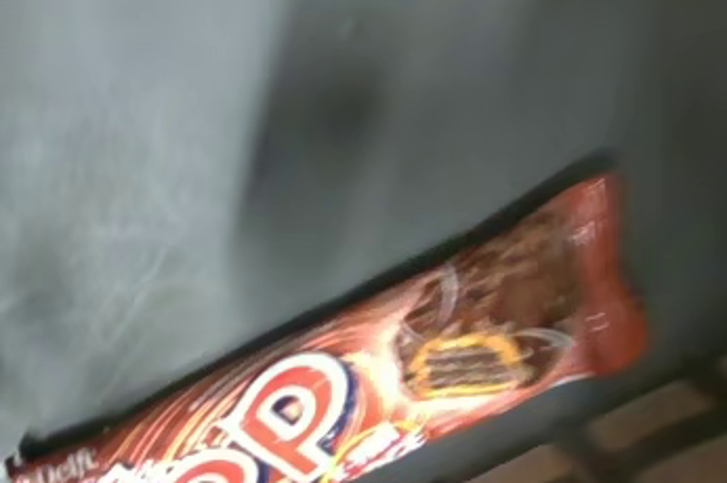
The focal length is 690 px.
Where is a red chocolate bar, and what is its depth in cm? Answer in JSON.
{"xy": [509, 320], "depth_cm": 16.6}
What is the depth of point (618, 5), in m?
0.157
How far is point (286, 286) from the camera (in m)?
0.181
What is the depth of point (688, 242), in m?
0.170
